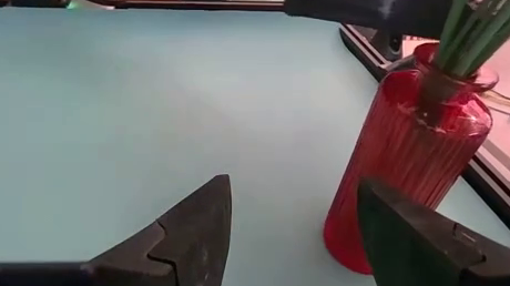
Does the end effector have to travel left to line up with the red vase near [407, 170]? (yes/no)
no
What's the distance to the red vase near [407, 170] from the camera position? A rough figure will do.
Close to 18 cm.
